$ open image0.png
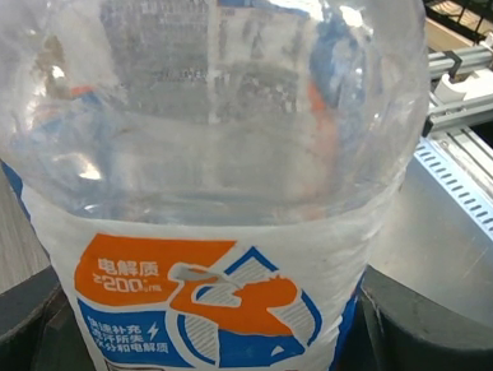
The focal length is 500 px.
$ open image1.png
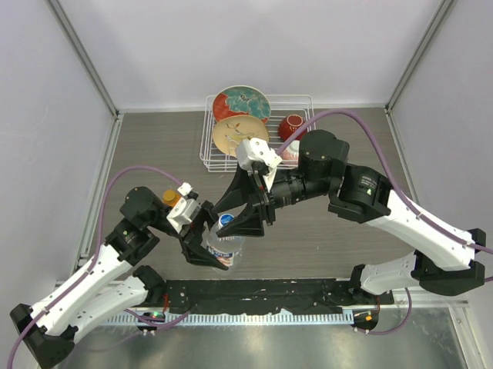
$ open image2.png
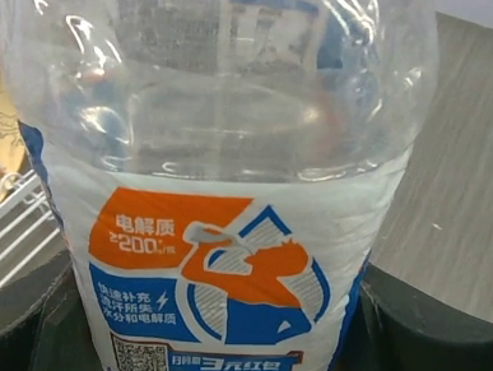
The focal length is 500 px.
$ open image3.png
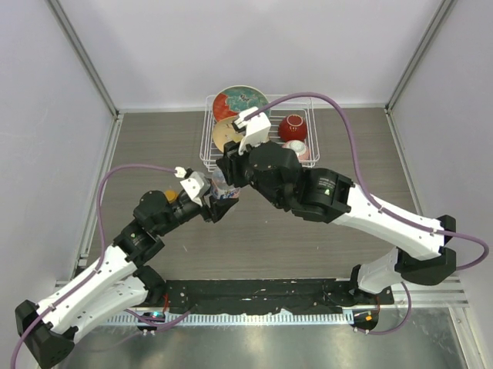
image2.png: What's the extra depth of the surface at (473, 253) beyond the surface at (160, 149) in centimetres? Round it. 39
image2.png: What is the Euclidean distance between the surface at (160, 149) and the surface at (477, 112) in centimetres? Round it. 58
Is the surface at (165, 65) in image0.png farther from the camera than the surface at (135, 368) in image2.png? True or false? False.
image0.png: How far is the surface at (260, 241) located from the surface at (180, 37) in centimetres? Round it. 3
